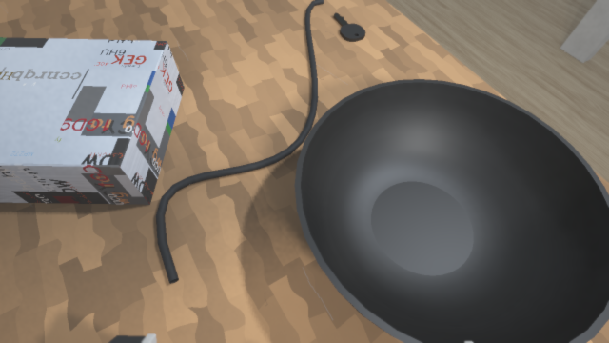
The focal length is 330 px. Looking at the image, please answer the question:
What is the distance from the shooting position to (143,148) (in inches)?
7.97

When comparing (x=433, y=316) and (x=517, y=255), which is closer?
(x=433, y=316)

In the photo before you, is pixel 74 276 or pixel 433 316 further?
pixel 74 276

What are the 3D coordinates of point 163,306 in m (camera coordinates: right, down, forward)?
(-0.078, 0.074, 0.181)

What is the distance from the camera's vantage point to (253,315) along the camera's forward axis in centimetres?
17.9

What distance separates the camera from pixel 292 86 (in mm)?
278

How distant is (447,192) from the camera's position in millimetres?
219

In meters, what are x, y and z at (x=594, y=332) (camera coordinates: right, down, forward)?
(0.115, 0.064, 0.131)

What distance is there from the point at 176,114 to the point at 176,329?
0.510 ft

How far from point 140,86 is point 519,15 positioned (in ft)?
6.802

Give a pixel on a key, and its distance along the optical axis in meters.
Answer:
(349, 30), 0.317 meters

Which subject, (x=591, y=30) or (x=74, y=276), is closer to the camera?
(x=74, y=276)

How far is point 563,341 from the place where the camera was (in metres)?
0.131

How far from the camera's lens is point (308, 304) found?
0.183 meters

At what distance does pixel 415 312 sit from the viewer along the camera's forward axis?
16.7cm

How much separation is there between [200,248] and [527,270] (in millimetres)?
186

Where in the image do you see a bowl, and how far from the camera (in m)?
(455, 216), 0.210 m

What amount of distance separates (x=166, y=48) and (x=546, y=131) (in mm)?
251

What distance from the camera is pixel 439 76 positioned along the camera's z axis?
0.946 feet
